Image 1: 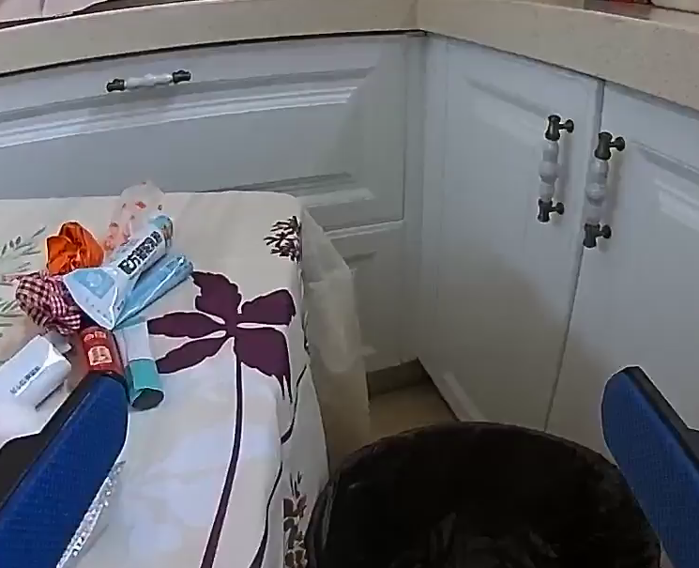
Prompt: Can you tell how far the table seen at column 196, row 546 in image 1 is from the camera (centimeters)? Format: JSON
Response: {"value_cm": 21.6}

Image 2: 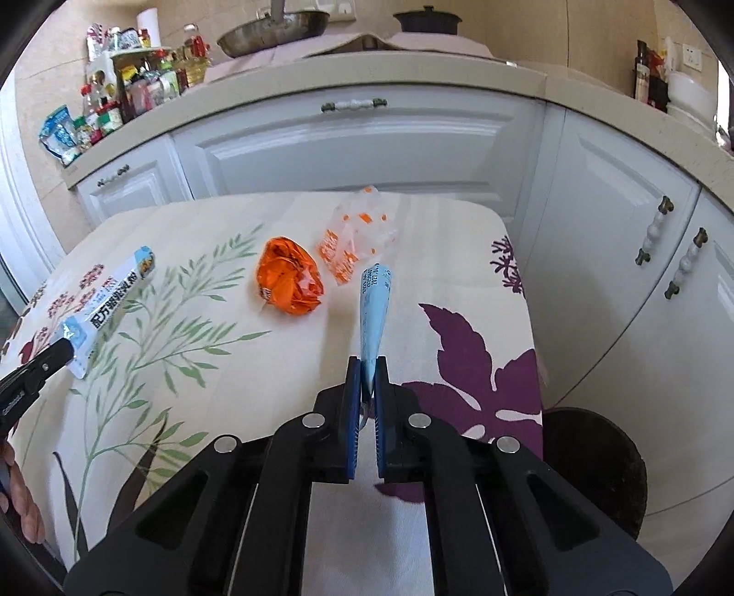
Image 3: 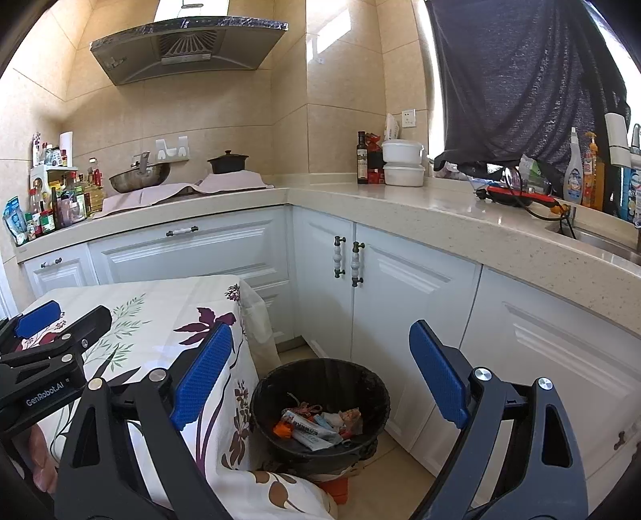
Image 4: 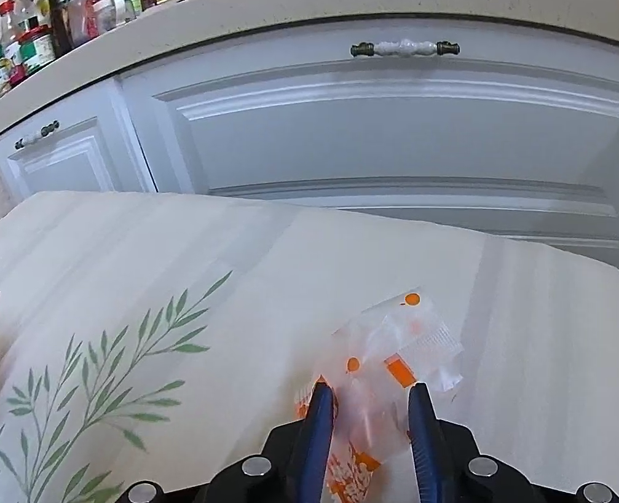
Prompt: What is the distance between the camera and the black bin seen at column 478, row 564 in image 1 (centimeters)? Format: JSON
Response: {"value_cm": 50.9}

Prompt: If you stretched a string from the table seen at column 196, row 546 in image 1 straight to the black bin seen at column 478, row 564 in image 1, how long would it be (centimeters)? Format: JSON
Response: {"value_cm": 38.4}

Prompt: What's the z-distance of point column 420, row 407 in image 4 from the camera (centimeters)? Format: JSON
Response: {"value_cm": 9.0}

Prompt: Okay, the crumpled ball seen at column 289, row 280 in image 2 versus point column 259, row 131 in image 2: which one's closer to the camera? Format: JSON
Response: {"value": "crumpled ball seen at column 289, row 280 in image 2"}

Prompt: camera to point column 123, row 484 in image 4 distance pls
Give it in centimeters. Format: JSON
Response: {"value_cm": 12.5}

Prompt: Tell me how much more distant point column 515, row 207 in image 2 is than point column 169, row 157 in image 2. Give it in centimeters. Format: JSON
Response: {"value_cm": 17.3}

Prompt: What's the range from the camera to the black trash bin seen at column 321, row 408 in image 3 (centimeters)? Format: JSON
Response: {"value_cm": 51.1}

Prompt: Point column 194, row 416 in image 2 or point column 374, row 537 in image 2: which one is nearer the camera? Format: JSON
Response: {"value": "point column 374, row 537 in image 2"}

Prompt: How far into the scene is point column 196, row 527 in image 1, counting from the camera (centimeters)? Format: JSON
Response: {"value_cm": 22.5}

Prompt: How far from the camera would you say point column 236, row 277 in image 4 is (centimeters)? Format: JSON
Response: {"value_cm": 21.7}

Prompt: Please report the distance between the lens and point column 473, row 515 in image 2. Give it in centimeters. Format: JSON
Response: {"value_cm": 4.3}

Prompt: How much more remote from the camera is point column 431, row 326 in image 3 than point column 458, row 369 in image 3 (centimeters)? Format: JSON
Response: {"value_cm": 36.0}

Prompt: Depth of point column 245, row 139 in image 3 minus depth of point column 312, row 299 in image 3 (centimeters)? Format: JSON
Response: {"value_cm": 32.0}

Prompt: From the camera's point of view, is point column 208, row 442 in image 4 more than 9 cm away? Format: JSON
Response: {"value": true}

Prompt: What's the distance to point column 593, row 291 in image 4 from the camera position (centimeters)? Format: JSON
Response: {"value_cm": 15.9}

